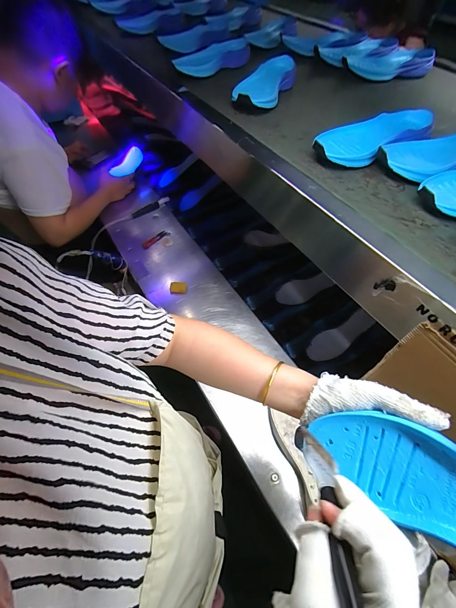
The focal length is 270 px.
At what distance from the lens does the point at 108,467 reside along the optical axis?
190 millimetres

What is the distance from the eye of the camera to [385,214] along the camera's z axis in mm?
398

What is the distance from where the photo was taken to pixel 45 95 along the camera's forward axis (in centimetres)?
86.9

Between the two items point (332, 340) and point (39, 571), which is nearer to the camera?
point (39, 571)

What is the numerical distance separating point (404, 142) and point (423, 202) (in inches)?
5.27

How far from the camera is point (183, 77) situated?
2.275 feet

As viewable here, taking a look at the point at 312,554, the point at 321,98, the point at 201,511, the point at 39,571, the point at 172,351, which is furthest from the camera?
the point at 321,98

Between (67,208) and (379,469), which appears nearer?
(379,469)

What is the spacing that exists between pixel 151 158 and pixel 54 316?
1.36 meters

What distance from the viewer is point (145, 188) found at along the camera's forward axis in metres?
1.24

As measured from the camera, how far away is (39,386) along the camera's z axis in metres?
0.19

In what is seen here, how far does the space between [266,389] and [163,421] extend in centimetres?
13.2

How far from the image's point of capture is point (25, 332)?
18.3 centimetres

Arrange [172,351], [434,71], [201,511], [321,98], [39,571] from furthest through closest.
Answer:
1. [434,71]
2. [321,98]
3. [172,351]
4. [201,511]
5. [39,571]

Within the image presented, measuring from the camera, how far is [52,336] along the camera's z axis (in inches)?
7.56

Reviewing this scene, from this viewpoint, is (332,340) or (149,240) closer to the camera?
(332,340)

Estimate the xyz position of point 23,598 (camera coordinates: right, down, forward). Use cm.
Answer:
(-10.1, 14.5, 13.4)

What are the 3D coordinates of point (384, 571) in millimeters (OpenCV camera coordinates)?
(98, 168, 171)

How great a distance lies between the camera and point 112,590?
15.0cm

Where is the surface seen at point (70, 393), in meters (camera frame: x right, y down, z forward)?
(-0.117, 0.067, 0.203)

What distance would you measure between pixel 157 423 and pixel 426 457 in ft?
0.81

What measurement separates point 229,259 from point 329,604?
879mm

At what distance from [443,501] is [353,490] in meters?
0.09
